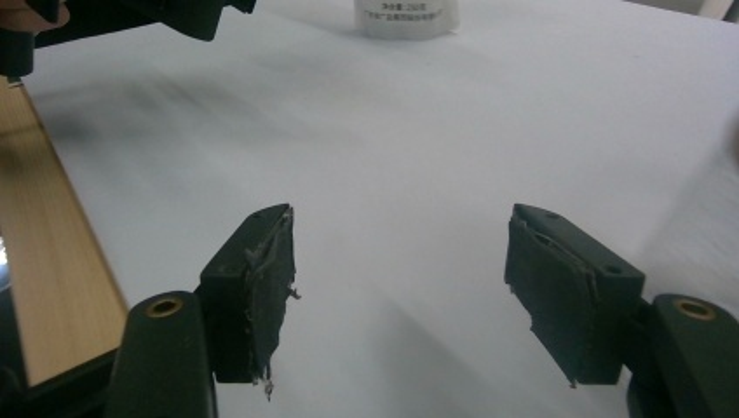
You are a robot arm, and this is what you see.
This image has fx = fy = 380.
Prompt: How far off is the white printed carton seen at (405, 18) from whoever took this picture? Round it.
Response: It's roughly 0.31 meters from the lens.

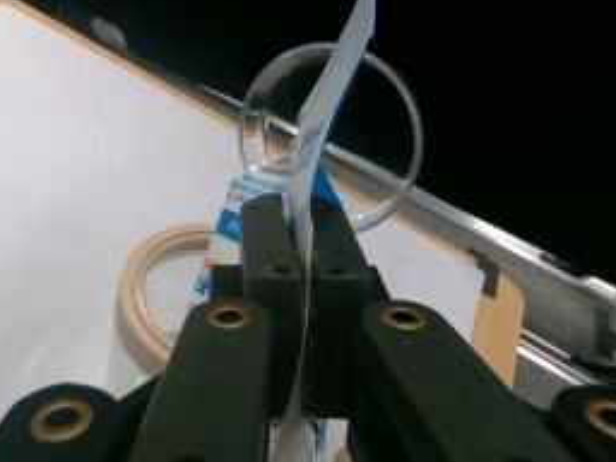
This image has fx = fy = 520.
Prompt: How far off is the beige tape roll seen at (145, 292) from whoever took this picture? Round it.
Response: It's roughly 0.20 meters from the lens.

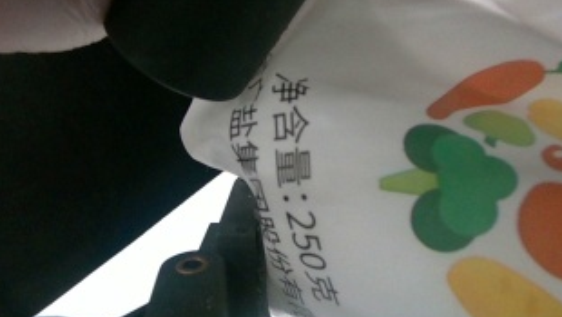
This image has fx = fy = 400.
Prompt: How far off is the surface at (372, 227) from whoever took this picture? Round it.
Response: It's roughly 0.06 meters from the lens.

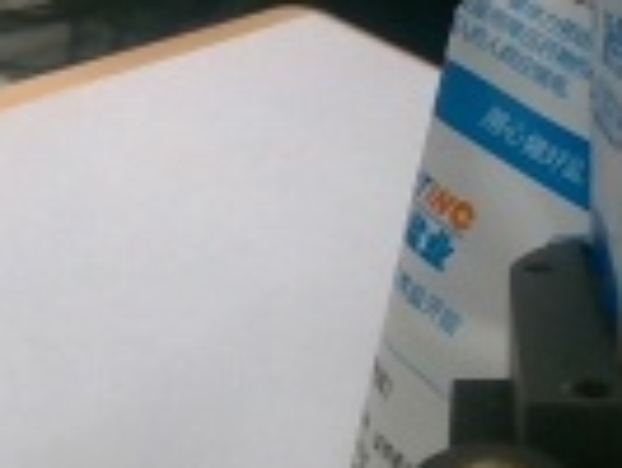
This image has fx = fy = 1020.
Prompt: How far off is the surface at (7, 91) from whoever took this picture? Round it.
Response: It's roughly 0.57 meters from the lens.

